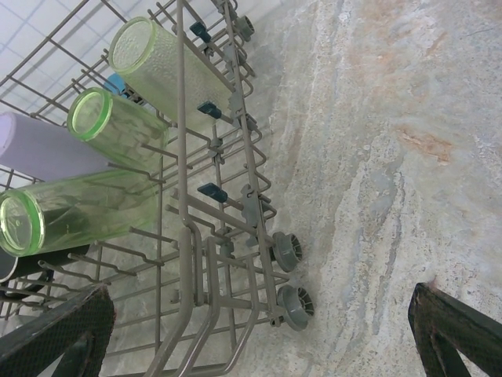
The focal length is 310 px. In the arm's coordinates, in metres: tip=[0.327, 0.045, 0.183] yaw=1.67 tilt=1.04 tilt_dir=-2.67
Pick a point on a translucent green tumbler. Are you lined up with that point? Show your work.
Translucent green tumbler: pixel (49, 216)
Going straight down, the gripper lands at: (383, 327)
Gap right in the image ~ -0.235 m
Gap up in the image ~ 0.090 m
Image right, in the arm's axes = (cos(yaw), sin(yaw)) = (cos(1.67), sin(1.67)) = (-0.099, 0.995)
Image up, in the arm's axes = (-sin(yaw), cos(yaw)) = (-0.995, -0.099)
Move = gap right * image right + gap up * image up = -0.235 * (-0.099, 0.995) + 0.090 * (-0.995, -0.099) = (-0.066, -0.243) m
Target = tip + move = (0.327, 0.045) + (-0.066, -0.243) = (0.261, -0.198) m
Length of the move = sqrt((-0.066)**2 + (-0.243)**2) = 0.252 m
Lined up (within 0.02 m)? 0.252 >= 0.02, so no
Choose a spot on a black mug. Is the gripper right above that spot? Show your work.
Black mug: pixel (14, 267)
Going straight down, the gripper lands at: (383, 327)
Gap right in the image ~ -0.350 m
Gap up in the image ~ 0.064 m
Image right, in the arm's axes = (cos(yaw), sin(yaw)) = (cos(1.67), sin(1.67)) = (-0.099, 0.995)
Image up, in the arm's axes = (-sin(yaw), cos(yaw)) = (-0.995, -0.099)
Move = gap right * image right + gap up * image up = -0.350 * (-0.099, 0.995) + 0.064 * (-0.995, -0.099) = (-0.029, -0.355) m
Target = tip + move = (0.327, 0.045) + (-0.029, -0.355) = (0.298, -0.310) m
Length of the move = sqrt((-0.029)**2 + (-0.355)**2) = 0.356 m
Lined up (within 0.02 m)? 0.356 >= 0.02, so no
